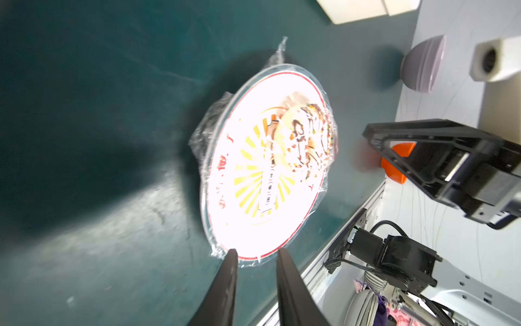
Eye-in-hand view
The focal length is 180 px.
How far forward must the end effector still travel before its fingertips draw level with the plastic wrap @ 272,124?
9.2 centimeters ahead.

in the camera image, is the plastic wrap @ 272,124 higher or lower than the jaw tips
In the camera image, the plastic wrap @ 272,124 appears higher than the jaw tips.

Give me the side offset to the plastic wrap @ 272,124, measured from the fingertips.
Roughly 1.2 centimeters right for the plastic wrap @ 272,124.

